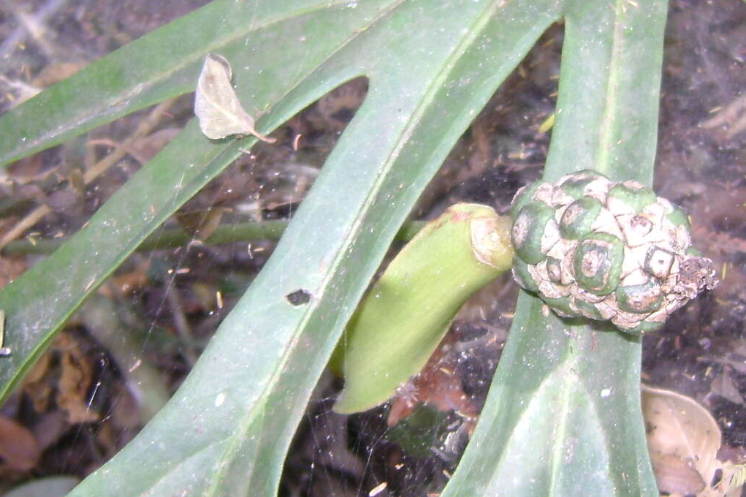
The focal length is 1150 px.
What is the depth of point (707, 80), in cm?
42.7
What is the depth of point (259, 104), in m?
0.36
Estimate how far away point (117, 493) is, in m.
0.32
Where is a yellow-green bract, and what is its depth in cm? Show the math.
Position in the image: (419, 302)
Edge pixels: (337, 410), (492, 208)
Span in the image = sqrt((492 - 337)^2 + (410 - 208)^2) = 255 px
Real span ≈ 8.1 cm
Depth = focal length * real span / span in the image = 1150 * 8.1 / 255 = 36.5 cm
